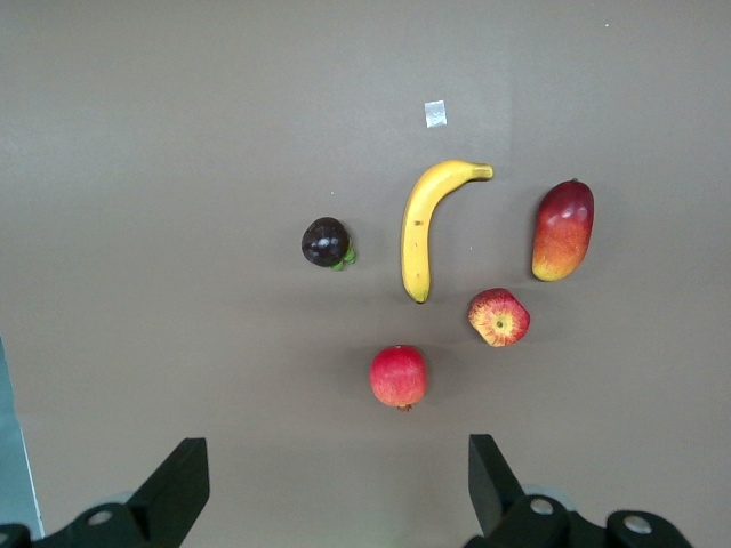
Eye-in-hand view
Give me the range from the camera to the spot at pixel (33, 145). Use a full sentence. The depth of the spot at pixel (33, 145) is 618 mm.
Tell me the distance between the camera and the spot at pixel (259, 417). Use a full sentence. The estimated depth of the spot at pixel (259, 417) from the camera is 663 mm.
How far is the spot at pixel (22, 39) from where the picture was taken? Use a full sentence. The distance from the camera to the spot at pixel (22, 39) is 589 mm.
